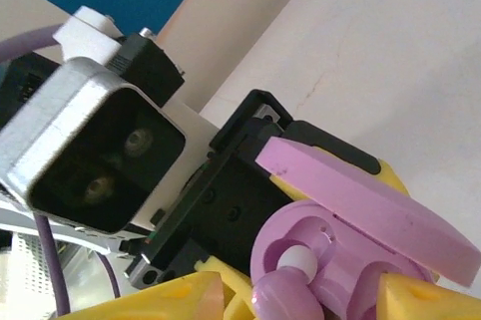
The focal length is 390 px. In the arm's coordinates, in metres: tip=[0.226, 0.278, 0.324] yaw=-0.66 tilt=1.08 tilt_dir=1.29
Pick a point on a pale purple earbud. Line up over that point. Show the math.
Pale purple earbud: pixel (286, 305)
Going straight down, the gripper lands at: (316, 294)
Gap right in the picture ≈ -0.006 m
Gap up in the picture ≈ -0.004 m
Picture right, in the arm's axes = (cos(yaw), sin(yaw)) = (cos(-0.66), sin(-0.66)) = (0.790, -0.613)
Picture up, in the arm's axes = (-sin(yaw), cos(yaw)) = (0.613, 0.790)
Move = gap right × picture right + gap up × picture up = -0.006 × (0.790, -0.613) + (-0.004) × (0.613, 0.790) = (-0.007, 0.001) m
Goal = tip + move = (0.226, 0.278) + (-0.007, 0.001) = (0.219, 0.279) m
Distance to move = √((-0.007)² + 0.001²) = 0.007 m
Lined up before the move (within 0.02 m)? 0.007 < 0.02, so yes
